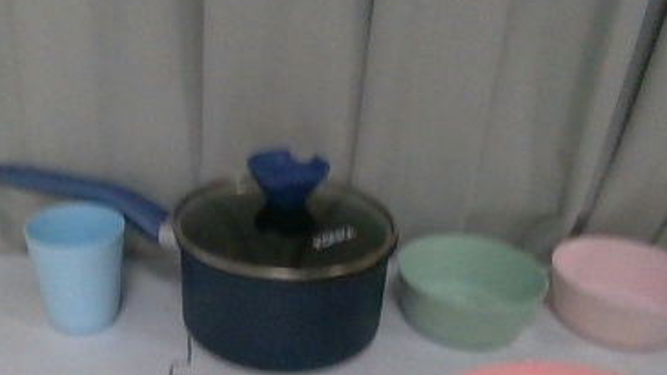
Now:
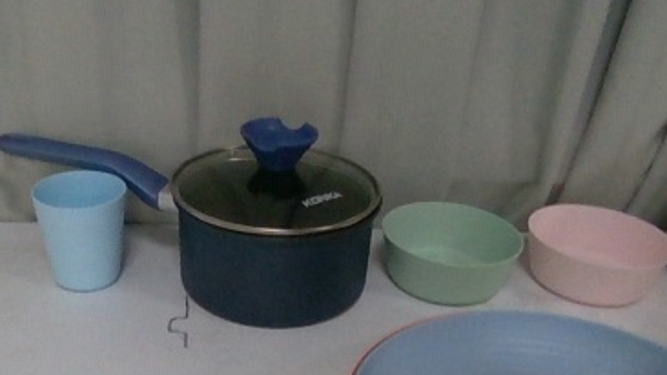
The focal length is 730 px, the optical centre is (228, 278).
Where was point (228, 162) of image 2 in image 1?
[234, 197]
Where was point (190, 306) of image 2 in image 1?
[193, 350]
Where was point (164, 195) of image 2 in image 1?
[165, 231]
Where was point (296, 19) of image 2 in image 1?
[306, 43]
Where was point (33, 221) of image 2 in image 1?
[27, 256]
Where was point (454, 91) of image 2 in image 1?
[474, 120]
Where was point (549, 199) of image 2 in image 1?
[573, 230]
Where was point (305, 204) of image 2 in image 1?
[315, 245]
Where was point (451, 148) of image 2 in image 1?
[470, 179]
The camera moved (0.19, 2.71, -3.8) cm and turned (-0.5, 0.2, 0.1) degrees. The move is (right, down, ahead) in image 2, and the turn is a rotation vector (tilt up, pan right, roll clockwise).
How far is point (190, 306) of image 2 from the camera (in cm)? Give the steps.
Match in image 1: (193, 350)
Lens distortion: small
Without the rotation = (193, 350) rotated by (0.5, -0.2, -0.1) degrees = (191, 344)
Shift in y = 344 - 306 = 38 px
Pixels from centre = 344 - 278 = 66 px
Depth = (focal length · move down - pixels from centre · move ahead) / shift = (730 · 2.71 - 66 · (-3.8)) / 38 = (1978.3 - (-250.8)) / 38 = 2229.1 / 38 = 58.7 cm
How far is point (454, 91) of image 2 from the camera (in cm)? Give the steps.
Match in image 1: (474, 120)
Lens distortion: small
Without the rotation = (474, 120) rotated by (0.5, -0.2, -0.1) degrees = (471, 113)
Shift in y = 113 - 91 = 22 px
Pixels from centre = 113 - 278 = -165 px
Depth = (focal length · move down - pixels from centre · move ahead) / shift = (730 · 2.71 - (-165) · (-3.8)) / 22 = (1978.3 - 627) / 22 = 1351.3 / 22 = 61.4 cm
